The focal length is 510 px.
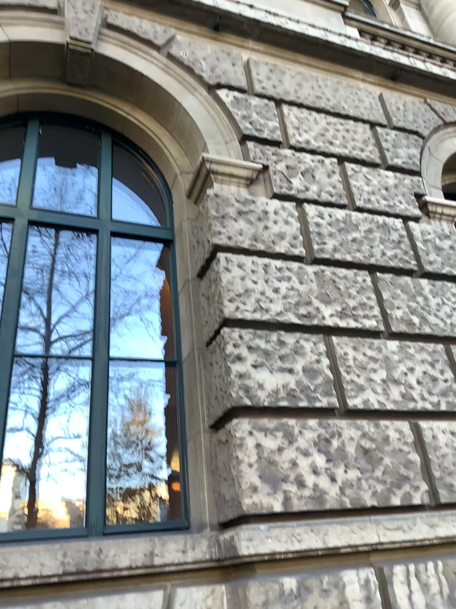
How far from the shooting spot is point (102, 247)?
11.5 ft

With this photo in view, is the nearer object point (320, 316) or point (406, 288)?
point (320, 316)

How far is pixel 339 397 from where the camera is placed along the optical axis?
2.83 m

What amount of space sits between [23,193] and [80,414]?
5.56 ft

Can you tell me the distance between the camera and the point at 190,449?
2.85m

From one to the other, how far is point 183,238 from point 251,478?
5.56 feet

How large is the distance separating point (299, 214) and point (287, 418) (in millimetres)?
1482

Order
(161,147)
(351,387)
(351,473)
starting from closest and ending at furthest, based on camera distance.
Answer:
(351,473)
(351,387)
(161,147)

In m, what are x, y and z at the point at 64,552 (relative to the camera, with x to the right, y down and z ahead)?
(-0.72, 1.12, 2.24)

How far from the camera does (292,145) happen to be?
3.85 meters

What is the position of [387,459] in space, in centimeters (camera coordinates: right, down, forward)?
(86, 87, 272)

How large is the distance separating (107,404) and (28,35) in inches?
101

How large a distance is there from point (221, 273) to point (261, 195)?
0.79m

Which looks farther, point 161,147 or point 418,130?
point 418,130

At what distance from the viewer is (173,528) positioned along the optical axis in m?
2.64

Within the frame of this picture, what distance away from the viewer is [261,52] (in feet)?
14.3

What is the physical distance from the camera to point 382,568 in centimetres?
242

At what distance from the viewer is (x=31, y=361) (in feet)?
9.87

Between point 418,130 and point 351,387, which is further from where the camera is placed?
point 418,130

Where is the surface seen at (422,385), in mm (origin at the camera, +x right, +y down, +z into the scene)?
(1192, 530, 3076)

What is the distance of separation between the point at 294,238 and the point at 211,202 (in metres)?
0.60

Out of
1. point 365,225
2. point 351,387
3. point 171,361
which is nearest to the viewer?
point 351,387

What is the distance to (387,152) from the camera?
13.8 ft
